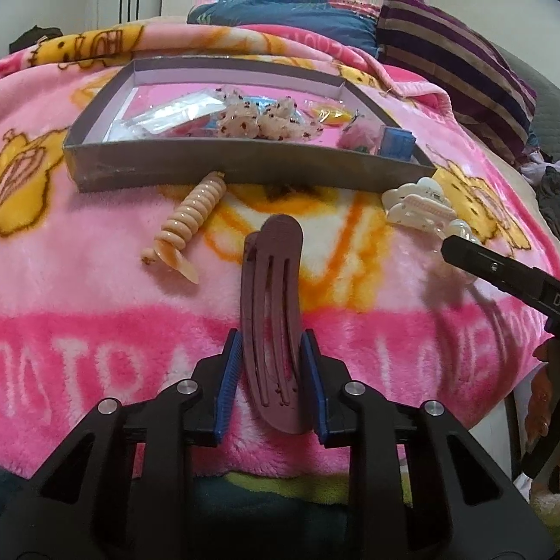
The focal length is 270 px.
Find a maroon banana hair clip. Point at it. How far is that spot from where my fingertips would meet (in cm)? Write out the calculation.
Where the fingertips would meet: at (269, 343), depth ≈ 13.1 cm
Maroon banana hair clip: at (272, 310), depth ≈ 12.4 cm
Forward = object depth - fingertip depth = 12.4 - 13.1 = -0.7 cm
Right of the fingertips ≈ 0.2 cm
Down from the fingertips ≈ -1.8 cm
Total distance = sqrt(forward^2 + right^2 + down^2) = sqrt((-0.7)^2 + 0.2^2 + (-1.8)^2) = 1.9 cm
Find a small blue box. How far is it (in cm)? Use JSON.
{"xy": [397, 144], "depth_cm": 20.6}
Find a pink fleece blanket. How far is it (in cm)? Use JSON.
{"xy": [55, 302], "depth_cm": 10.8}
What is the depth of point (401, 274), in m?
0.175
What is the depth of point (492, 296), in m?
0.184
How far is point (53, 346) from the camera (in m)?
0.097
